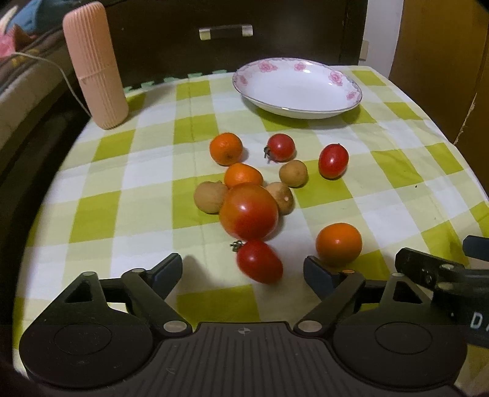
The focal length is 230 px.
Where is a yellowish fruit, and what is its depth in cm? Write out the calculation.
Location: (209, 194)
Opposite edges: (203, 211), (214, 182)
Apparent size = sqrt((214 - 203)**2 + (211 - 182)**2) = 31 px
Physical size ~ 2.5 cm
Distance = focal length * physical size / apparent size = 230 * 2.5 / 31 = 18.5 cm
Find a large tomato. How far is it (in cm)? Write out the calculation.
Location: (248, 214)
Opposite edges: (223, 203), (277, 221)
Apparent size = sqrt((277 - 223)**2 + (221 - 203)**2) = 57 px
Physical size ~ 4.0 cm
Distance = focal length * physical size / apparent size = 230 * 4.0 / 57 = 16.1 cm
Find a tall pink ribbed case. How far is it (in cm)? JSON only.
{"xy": [90, 58], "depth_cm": 18.7}
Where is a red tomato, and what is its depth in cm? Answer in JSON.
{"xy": [333, 159], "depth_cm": 20.1}
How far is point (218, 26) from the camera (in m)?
0.300
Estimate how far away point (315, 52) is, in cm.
35.5
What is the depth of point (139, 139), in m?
0.260
